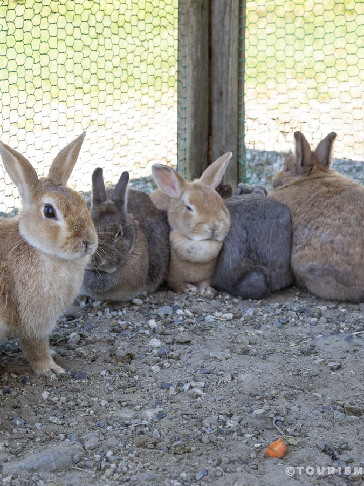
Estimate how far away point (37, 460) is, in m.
2.938
